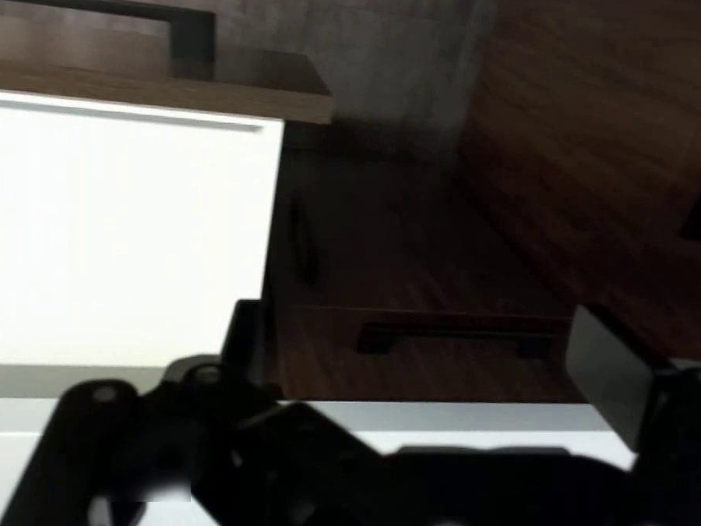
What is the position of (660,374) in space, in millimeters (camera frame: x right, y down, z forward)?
(66, 24, 129)

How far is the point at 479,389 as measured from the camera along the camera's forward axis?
0.593 metres

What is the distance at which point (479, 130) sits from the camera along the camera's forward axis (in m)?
1.170

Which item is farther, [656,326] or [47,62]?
[656,326]

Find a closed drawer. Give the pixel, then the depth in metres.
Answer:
(467,368), 0.621 metres

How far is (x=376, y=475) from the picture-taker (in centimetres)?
8.1

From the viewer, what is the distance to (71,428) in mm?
95

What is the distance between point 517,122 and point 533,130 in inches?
2.37

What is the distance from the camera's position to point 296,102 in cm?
38.3

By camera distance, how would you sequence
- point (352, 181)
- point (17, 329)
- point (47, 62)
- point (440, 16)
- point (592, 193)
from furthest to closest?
point (440, 16) → point (352, 181) → point (592, 193) → point (17, 329) → point (47, 62)

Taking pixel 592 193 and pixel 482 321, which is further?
pixel 592 193

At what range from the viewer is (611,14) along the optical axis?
804 mm

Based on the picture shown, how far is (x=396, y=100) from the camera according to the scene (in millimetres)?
1257

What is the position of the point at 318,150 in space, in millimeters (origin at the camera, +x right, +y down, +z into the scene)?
(-72, -253, 1273)

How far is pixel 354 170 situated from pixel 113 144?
0.705 meters

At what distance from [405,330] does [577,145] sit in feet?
1.381

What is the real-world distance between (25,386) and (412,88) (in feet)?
3.184

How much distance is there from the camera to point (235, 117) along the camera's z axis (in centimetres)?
38.8
